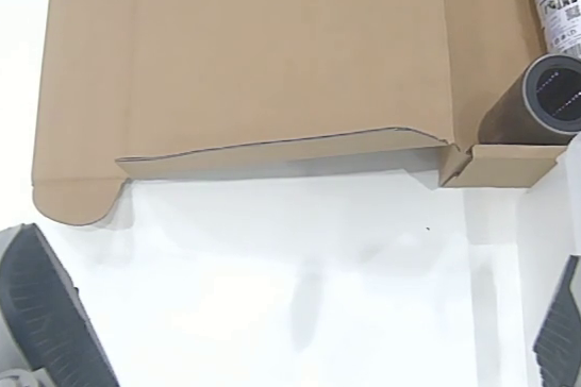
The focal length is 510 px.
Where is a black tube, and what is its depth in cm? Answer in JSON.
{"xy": [557, 99], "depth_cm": 30.6}
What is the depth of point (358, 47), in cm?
30.7
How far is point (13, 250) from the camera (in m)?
0.099
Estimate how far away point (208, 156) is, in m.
0.296
